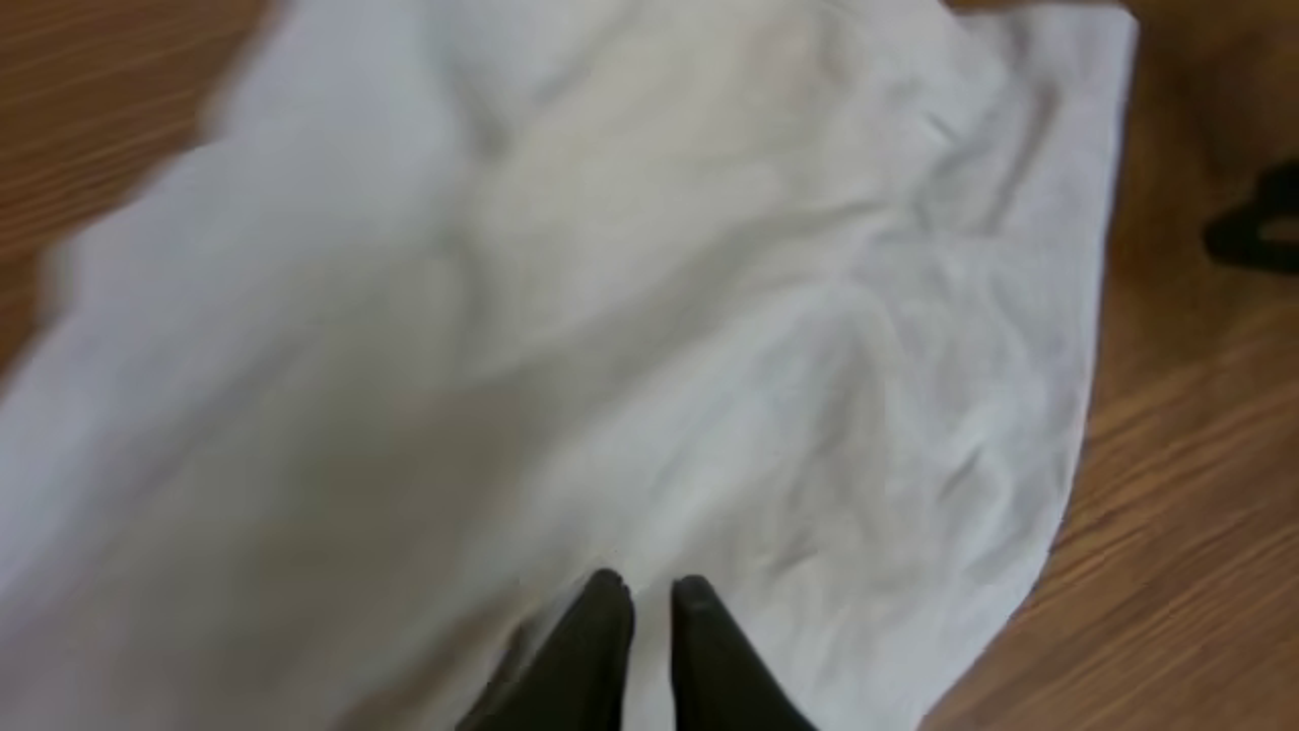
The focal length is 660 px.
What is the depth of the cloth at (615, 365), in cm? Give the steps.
Physical size ≈ 37.4 cm
Edge pixels: (19, 365), (1092, 365)
Size in pixels = 1092 - 19 = 1073 px
Distance from the camera = focal length * physical size / size in pixels = 660 * 37.4 / 1073 = 23.0 cm
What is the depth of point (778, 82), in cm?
24.6
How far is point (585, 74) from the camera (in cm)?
23.1
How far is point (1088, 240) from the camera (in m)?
0.270
